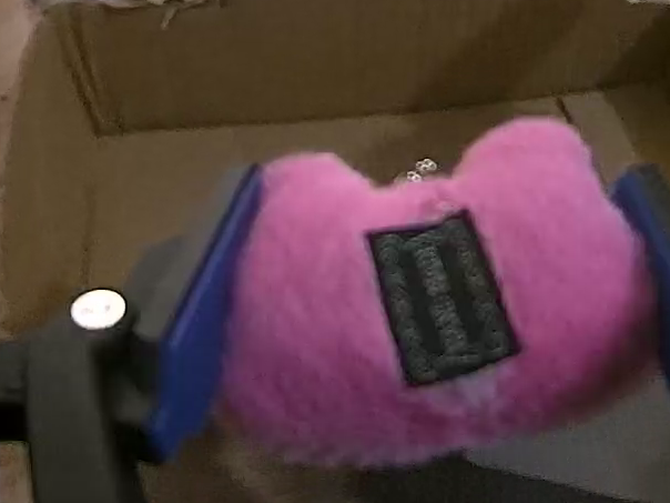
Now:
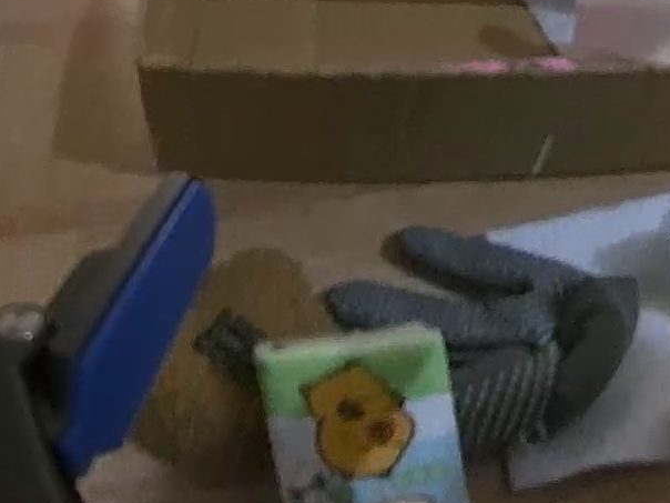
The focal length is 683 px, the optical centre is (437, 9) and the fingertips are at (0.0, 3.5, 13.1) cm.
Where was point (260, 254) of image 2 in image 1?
out of view
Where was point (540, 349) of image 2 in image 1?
out of view
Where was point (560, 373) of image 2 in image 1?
out of view
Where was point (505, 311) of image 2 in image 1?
out of view
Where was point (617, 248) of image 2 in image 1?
[625, 462]
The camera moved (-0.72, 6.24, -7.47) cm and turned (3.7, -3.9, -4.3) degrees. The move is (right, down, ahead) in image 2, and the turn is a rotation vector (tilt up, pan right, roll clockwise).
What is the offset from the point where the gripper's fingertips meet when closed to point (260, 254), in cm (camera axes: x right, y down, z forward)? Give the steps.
In image 1: out of view, so can't triangulate
Depth: about 20.0 cm
Right of the camera: about -5.6 cm
Down from the camera: about 7.7 cm
Offset = (right, down, depth) - fingertips = (-5.6, 7.7, 20.0) - (0.0, 3.5, 13.1) = (-5.6, 4.2, 6.9) cm
If I closed now, would that point be between the fingertips? no
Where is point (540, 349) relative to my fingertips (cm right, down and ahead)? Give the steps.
In image 1: out of view, so can't triangulate
Depth: about 17.9 cm
Right of the camera: about 3.0 cm
Down from the camera: about 9.9 cm
Offset = (right, down, depth) - fingertips = (3.0, 9.9, 17.9) - (0.0, 3.5, 13.1) = (3.0, 6.4, 4.8) cm
If I closed now, would that point be between the fingertips? no
